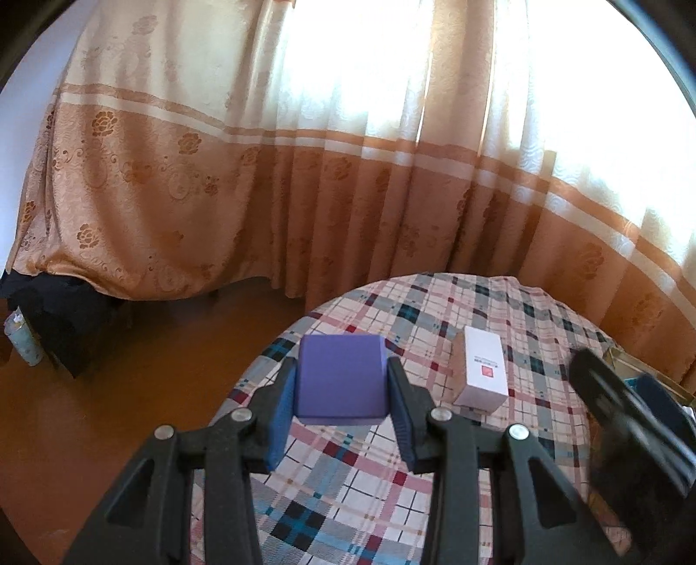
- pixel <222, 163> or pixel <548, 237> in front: pixel <548, 237>
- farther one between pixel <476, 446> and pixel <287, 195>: pixel <287, 195>
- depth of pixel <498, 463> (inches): 2.4
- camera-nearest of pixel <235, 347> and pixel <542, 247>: pixel <542, 247>
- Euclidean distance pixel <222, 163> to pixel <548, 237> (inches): 39.8
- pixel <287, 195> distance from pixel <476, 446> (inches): 40.9
